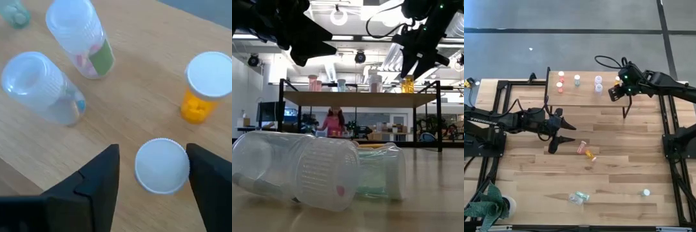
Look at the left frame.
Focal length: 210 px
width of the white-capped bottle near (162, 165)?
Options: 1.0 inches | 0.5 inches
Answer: 1.0 inches
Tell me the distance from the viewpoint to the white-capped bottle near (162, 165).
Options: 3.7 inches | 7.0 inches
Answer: 3.7 inches
